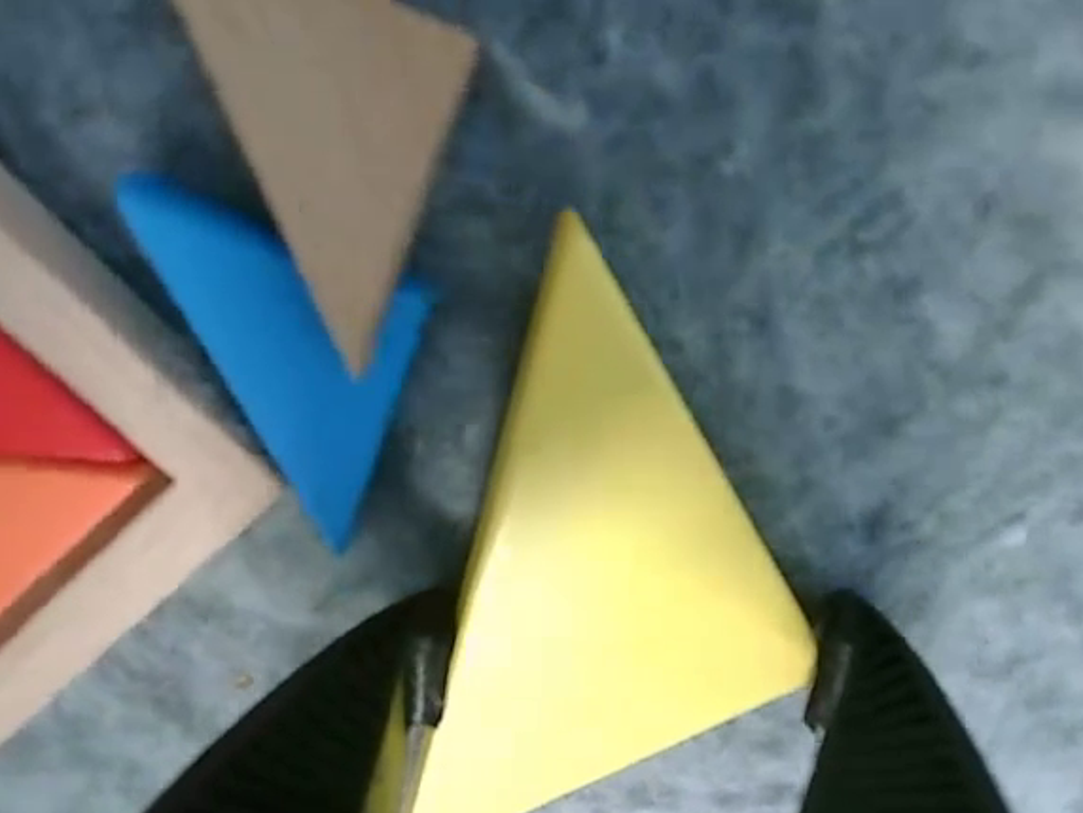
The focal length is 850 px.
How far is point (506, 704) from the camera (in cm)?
10.9
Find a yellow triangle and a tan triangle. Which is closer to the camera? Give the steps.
Yellow triangle: pixel (631, 616), depth ≈ 10.3 cm
Tan triangle: pixel (341, 93), depth ≈ 7.7 cm
Depths: 7.7 < 10.3
Closer: tan triangle
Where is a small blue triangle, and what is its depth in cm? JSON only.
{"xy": [319, 417], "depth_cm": 9.1}
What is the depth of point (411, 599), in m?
0.107
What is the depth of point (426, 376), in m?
0.097
